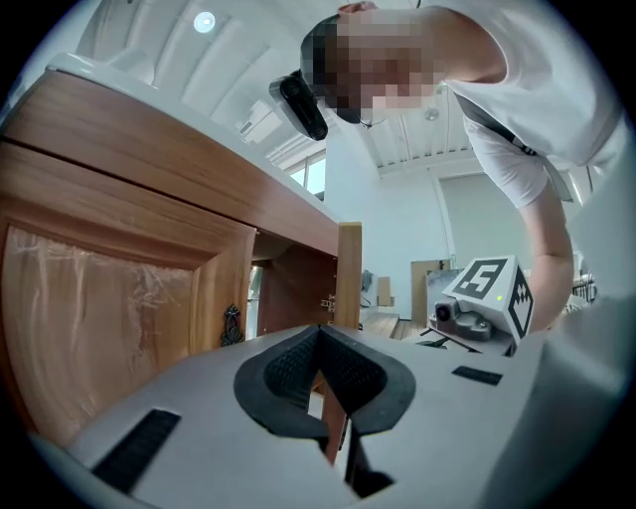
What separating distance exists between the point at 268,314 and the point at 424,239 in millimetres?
2887

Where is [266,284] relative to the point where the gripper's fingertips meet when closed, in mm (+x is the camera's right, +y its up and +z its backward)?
(-221, -84, -490)

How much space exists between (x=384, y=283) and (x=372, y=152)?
2584 mm

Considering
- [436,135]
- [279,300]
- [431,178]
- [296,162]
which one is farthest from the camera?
[296,162]

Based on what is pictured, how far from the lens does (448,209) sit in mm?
2288

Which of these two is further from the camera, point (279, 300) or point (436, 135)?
point (436, 135)

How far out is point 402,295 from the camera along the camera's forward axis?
2.452 meters

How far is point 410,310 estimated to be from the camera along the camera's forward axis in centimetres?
230.9

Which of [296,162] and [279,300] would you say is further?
[296,162]

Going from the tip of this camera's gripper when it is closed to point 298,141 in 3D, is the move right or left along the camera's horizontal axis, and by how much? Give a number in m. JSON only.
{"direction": "left", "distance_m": 0.713}

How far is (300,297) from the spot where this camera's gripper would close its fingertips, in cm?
38.6

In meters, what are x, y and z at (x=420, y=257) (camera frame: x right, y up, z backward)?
(1.873, -0.105, -2.393)

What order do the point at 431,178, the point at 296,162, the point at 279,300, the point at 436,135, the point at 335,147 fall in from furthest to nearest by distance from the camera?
the point at 296,162 > the point at 335,147 > the point at 431,178 > the point at 436,135 > the point at 279,300

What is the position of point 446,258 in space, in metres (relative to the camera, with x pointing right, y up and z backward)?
(2.236, -0.117, -2.112)

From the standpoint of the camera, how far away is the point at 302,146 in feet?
16.172

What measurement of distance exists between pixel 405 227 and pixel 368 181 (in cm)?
143.6

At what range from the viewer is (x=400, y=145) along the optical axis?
7.560 ft

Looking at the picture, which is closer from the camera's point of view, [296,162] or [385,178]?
[385,178]

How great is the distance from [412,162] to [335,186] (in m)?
1.973

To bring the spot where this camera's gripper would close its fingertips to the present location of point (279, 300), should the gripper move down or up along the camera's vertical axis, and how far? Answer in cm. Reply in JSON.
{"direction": "down", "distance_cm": 13.0}

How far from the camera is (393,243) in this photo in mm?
2743

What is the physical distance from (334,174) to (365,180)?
3.275ft

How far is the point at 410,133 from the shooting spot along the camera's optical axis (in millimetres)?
1990

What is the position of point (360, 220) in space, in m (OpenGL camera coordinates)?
(0.954, 0.718, -3.228)

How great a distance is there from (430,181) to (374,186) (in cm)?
123.0

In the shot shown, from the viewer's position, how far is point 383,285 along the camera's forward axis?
2.659 m

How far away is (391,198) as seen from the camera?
9.460 ft
